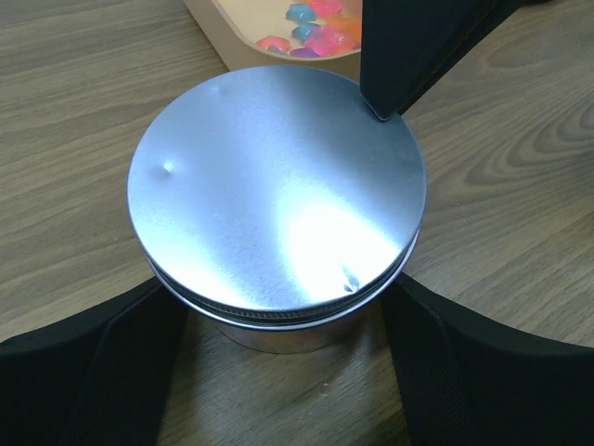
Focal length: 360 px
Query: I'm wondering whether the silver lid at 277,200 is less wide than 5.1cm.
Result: Nope
